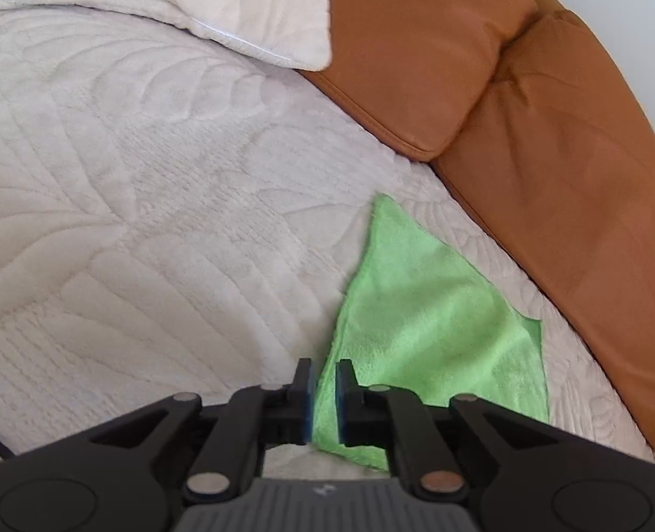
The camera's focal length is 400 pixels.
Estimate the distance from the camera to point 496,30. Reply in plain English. Close to 471 mm.
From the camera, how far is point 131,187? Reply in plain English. Its depth is about 183 mm.
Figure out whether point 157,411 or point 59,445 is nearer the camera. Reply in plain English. Point 59,445 is nearer the lens.
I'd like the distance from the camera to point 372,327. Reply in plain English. It's roughly 232 mm from the lens.
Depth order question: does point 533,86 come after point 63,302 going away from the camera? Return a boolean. True
